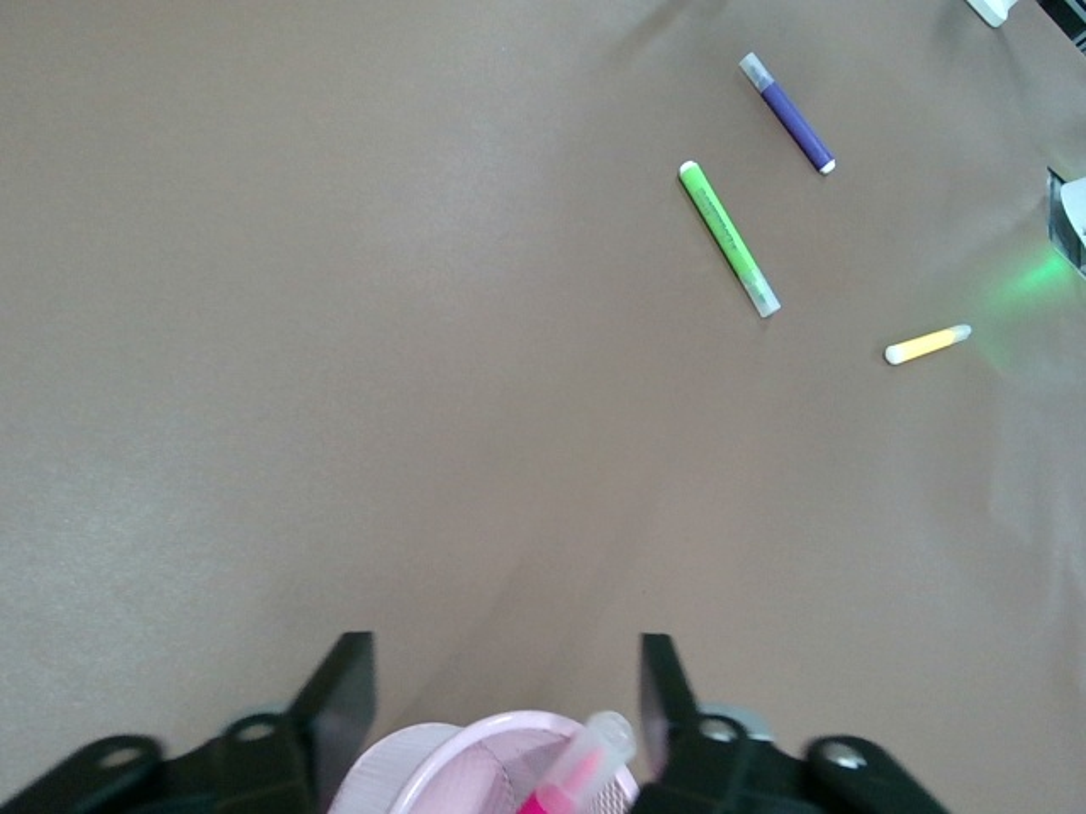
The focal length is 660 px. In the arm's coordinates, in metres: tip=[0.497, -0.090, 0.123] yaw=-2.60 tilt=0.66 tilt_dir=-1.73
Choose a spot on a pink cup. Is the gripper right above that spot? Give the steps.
Pink cup: at (423, 772)
Spot straight below the gripper: (385, 675)
Gap right in the image ≈ -0.010 m, after correcting for the viewing angle (in raw pixels, the point is right of the landing spot)
Gap up in the image ≈ -0.027 m
Image right, in the arm's axes = (cos(yaw), sin(yaw)) = (cos(-2.60), sin(-2.60)) = (-0.857, -0.516)
Image up, in the arm's axes = (-sin(yaw), cos(yaw)) = (0.516, -0.857)
Move = gap right × image right + gap up × image up = -0.010 × (-0.857, -0.516) + (-0.027) × (0.516, -0.857) = (-0.005, 0.028) m
New position = tip + move = (0.497, -0.090) + (-0.005, 0.028) = (0.492, -0.062) m
Distance to move = √((-0.005)² + 0.028²) = 0.028 m
Lined up (within 0.02 m)? 0.028 ≥ 0.02, so no
